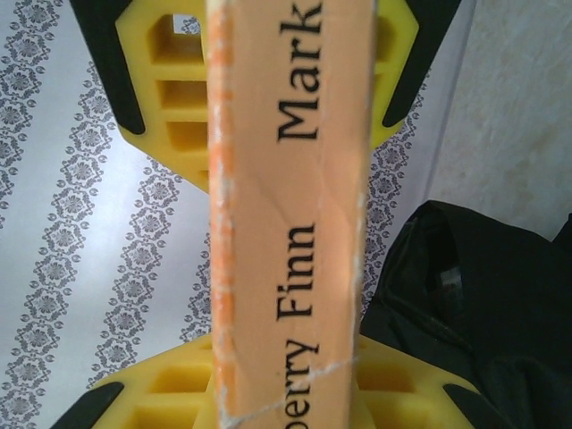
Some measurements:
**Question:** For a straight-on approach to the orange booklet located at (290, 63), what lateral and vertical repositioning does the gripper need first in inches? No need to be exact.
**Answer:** 0 inches to the right, 3 inches up

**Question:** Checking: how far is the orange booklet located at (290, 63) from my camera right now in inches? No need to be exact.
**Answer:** ~2 inches

